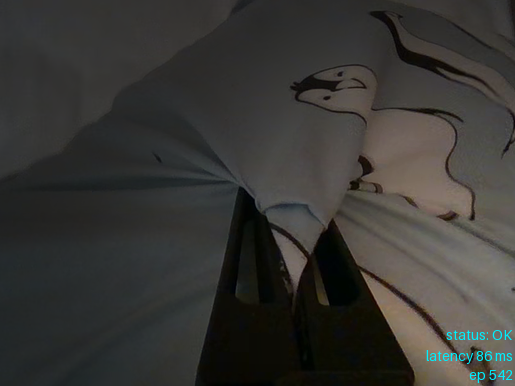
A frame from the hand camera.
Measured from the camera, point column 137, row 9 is 542 mm away.
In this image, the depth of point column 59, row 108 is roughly 492 mm.
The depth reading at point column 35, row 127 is 483 mm.
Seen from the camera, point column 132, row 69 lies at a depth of 512 mm.
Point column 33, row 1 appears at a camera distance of 546 mm.
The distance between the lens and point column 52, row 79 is 506 mm.
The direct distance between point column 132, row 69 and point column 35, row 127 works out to 141 mm.
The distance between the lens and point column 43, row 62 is 514 mm.
